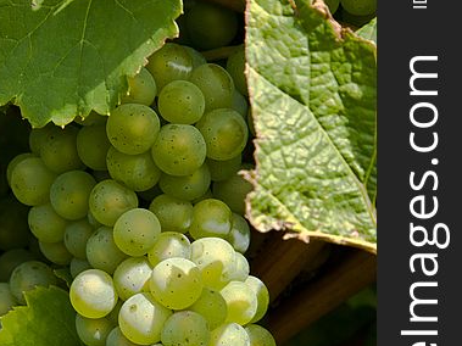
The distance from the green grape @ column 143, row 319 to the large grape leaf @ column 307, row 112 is 7.7 cm.
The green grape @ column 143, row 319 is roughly 1.5 cm across.
